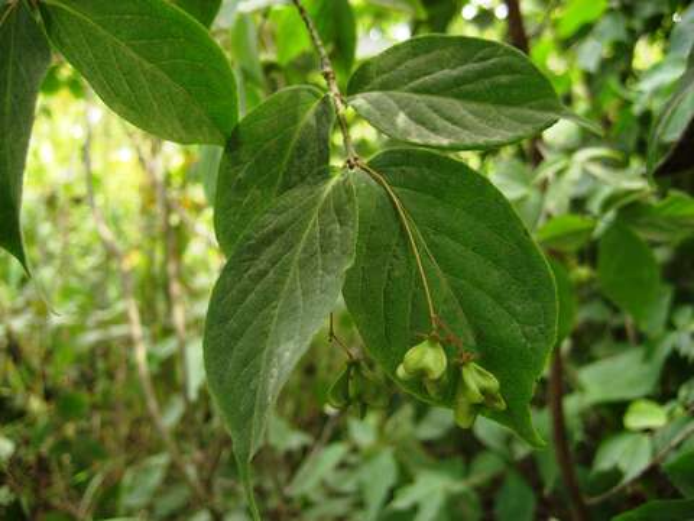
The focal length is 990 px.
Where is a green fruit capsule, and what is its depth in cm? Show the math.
Location: (425, 361)
Edge pixels: (402, 363), (446, 358)
Size in pixels = sqrt((446 - 402)^2 + (363 - 358)^2) = 44 px
Physical size: about 1.2 cm
Distance = focal length * physical size / size in pixels = 990 * 1.2 / 44 = 27.0 cm
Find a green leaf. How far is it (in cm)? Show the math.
Location: (276, 303)
Edge pixels: (242, 473), (331, 178)
Size in pixels = sqrt((331 - 242)^2 + (473 - 178)^2) = 308 px
Physical size: about 8.1 cm
Distance = focal length * physical size / size in pixels = 990 * 8.1 / 308 = 26.0 cm
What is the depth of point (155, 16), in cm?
27.0
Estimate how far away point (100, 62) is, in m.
0.278
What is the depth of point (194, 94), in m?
0.280
